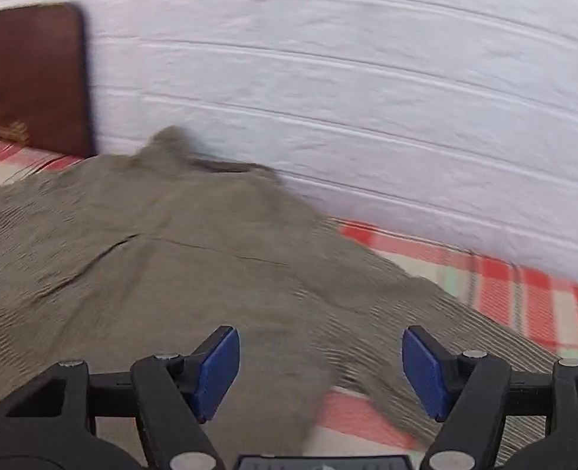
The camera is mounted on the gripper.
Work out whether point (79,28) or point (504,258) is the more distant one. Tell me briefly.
That's point (79,28).
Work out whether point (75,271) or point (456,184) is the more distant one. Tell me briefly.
That's point (456,184).
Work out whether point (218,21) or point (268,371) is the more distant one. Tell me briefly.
That's point (218,21).
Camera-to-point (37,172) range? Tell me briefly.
That's 57.1 cm.
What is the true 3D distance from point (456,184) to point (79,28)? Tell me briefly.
It's about 58.1 cm.
